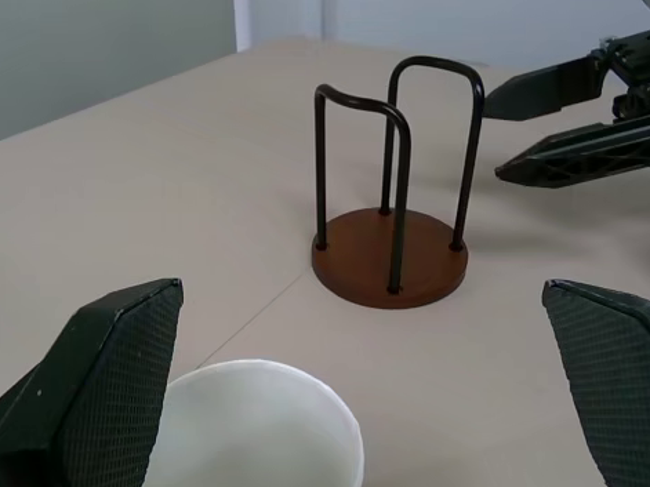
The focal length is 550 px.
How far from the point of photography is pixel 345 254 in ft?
1.177

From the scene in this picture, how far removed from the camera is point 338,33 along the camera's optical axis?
944mm

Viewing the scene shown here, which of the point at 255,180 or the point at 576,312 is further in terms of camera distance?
the point at 255,180

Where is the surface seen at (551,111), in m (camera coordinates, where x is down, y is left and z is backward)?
(-0.080, -0.137, -0.334)

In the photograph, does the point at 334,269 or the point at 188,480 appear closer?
the point at 188,480

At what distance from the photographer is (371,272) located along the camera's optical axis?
0.343 metres

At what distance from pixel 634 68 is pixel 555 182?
69 mm

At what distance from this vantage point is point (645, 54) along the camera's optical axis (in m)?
0.292

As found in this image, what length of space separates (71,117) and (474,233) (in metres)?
0.491

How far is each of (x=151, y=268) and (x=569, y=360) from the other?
0.312 metres

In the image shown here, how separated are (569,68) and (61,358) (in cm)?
32.9

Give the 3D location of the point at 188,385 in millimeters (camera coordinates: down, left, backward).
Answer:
(48, 46, -182)

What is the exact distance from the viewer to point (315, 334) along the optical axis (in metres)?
0.311

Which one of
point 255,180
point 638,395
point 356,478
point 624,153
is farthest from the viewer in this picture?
point 255,180

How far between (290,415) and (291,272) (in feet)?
0.590

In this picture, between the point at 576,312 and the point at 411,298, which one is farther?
the point at 411,298

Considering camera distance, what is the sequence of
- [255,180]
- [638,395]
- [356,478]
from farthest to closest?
[255,180]
[356,478]
[638,395]

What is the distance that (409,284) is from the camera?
1.092 ft

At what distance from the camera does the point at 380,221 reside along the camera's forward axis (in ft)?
1.276

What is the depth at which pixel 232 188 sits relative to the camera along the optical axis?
1.476 ft

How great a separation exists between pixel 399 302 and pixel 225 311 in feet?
0.343

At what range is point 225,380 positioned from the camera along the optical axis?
0.188 metres

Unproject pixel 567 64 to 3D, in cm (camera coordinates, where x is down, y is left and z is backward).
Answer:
(-10.4, -14.1, -32.1)
